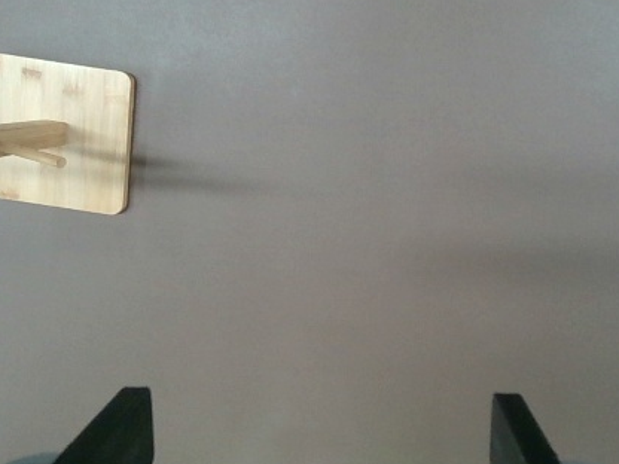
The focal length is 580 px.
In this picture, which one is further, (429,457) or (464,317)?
(429,457)

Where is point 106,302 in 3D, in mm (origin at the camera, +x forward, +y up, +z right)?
(707, -83, -239)

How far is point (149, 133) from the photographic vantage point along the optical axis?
65.4cm

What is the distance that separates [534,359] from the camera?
26.46 inches

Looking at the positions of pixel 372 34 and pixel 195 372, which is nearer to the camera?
pixel 372 34

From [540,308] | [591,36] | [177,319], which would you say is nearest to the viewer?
[591,36]

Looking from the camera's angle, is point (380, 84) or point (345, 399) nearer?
point (380, 84)

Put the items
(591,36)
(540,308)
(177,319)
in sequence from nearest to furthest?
(591,36), (540,308), (177,319)

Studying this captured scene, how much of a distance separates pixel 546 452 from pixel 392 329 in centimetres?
56.6

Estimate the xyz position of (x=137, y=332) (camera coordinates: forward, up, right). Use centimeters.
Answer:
(71.2, -11.9, -20.4)

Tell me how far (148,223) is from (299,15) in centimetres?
29.0

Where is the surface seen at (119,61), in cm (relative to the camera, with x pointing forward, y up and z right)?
(63.8, 18.6, -20.6)

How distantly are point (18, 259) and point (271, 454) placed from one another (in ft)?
1.257

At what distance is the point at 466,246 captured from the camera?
2.127 ft

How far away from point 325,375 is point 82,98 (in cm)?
41.9

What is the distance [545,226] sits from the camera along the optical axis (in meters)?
0.634

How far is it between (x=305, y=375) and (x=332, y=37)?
393 millimetres

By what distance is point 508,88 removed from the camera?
603 millimetres

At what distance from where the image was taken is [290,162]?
0.646 m

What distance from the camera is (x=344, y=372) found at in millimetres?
699

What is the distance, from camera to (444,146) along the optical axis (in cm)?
62.4

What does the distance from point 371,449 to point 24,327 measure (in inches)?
17.54

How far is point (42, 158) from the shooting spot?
502mm
